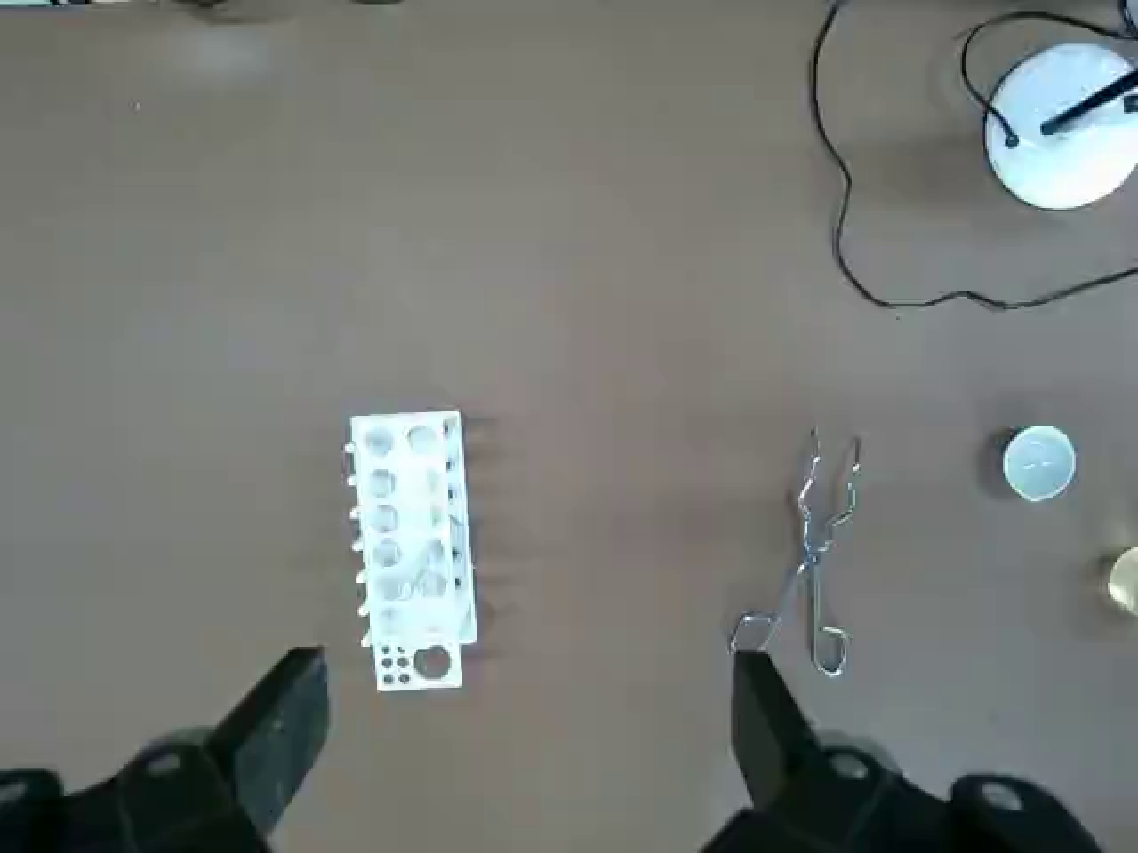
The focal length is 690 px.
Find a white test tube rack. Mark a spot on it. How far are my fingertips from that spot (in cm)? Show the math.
Where the fingertips would meet: pixel (535, 660), depth ≈ 15.6 cm
White test tube rack: pixel (409, 548), depth ≈ 54.9 cm
Forward = object depth - fingertip depth = 54.9 - 15.6 = 39.3 cm
Right of the fingertips ≈ -12.1 cm
Down from the fingertips ≈ 3.9 cm
Distance = sqrt(forward^2 + right^2 + down^2) = sqrt(39.3^2 + (-12.1)^2 + 3.9^2) = 41.3 cm
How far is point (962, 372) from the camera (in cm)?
63.3
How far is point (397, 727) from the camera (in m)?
0.664
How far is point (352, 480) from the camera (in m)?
0.555
